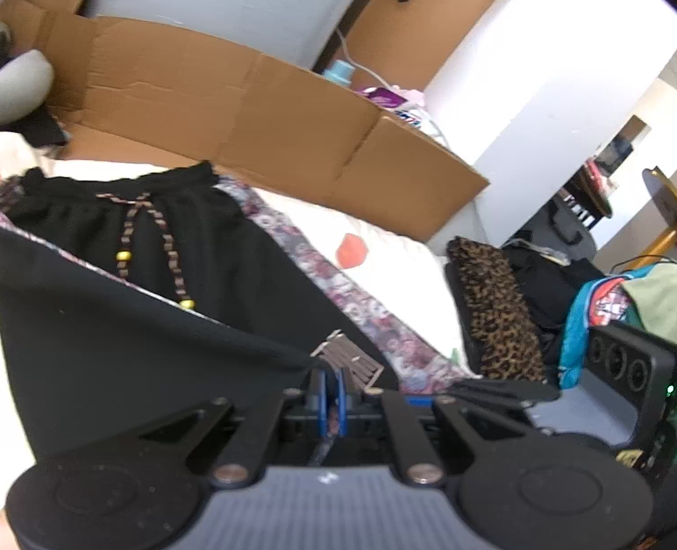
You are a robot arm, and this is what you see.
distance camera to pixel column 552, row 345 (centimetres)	60.6
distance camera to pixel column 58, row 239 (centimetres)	25.2
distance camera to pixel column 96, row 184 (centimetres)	31.7
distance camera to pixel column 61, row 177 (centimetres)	28.7
